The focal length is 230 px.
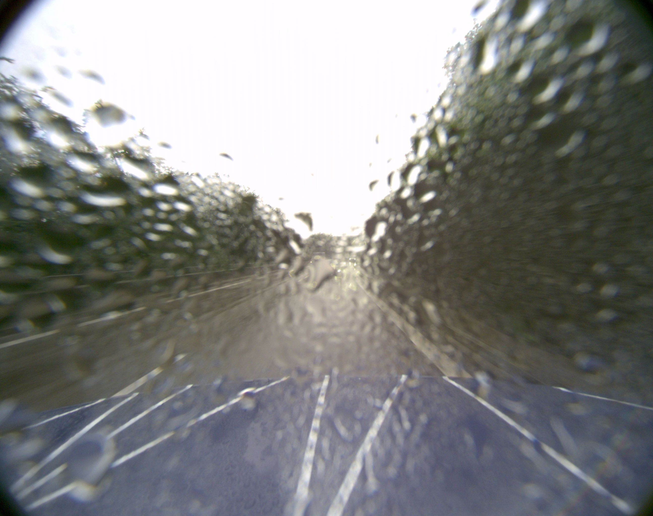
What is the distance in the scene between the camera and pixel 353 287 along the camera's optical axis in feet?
41.3

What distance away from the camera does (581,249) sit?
3.02 meters

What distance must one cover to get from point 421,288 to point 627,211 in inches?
216

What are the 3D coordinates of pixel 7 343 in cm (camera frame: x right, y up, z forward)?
(-703, -182, 503)

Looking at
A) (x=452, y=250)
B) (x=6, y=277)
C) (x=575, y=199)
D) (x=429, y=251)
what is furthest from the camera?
(x=6, y=277)

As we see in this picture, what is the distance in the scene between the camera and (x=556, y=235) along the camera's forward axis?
3432 millimetres

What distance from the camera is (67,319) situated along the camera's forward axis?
6.58 meters

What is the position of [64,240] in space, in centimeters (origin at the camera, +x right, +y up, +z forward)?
(-1903, 147, 1658)

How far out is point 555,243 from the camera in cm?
344

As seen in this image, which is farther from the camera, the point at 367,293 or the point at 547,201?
the point at 367,293

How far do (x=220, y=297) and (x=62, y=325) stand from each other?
16.3ft

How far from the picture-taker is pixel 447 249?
22.1 ft

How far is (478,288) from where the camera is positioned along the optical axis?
4.95m

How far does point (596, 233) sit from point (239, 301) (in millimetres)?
9847

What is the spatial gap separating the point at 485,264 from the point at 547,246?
1.35m

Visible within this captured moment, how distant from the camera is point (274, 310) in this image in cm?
755

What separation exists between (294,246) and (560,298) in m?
62.4

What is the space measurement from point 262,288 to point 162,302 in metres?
4.75

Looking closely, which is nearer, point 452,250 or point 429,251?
point 452,250

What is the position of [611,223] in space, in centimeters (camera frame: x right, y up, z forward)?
(344, 45, 278)

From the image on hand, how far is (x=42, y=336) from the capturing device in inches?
217

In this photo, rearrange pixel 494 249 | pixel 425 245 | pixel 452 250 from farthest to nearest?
pixel 425 245, pixel 452 250, pixel 494 249
